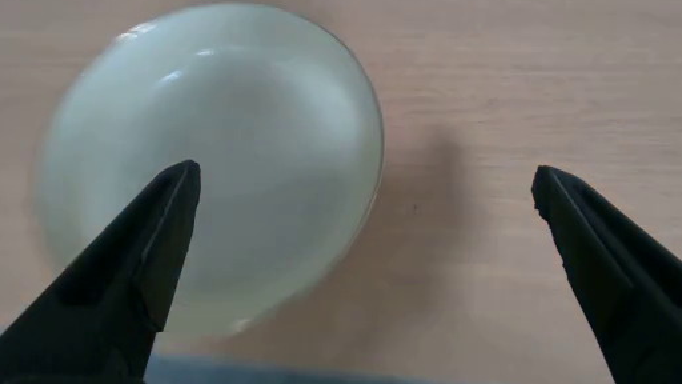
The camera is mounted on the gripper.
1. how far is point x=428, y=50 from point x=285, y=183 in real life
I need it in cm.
10.3cm.
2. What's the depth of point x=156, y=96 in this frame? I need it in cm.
22.8cm.
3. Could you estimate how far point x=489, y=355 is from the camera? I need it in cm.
16.8cm.
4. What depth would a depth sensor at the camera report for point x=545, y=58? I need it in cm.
22.0cm.
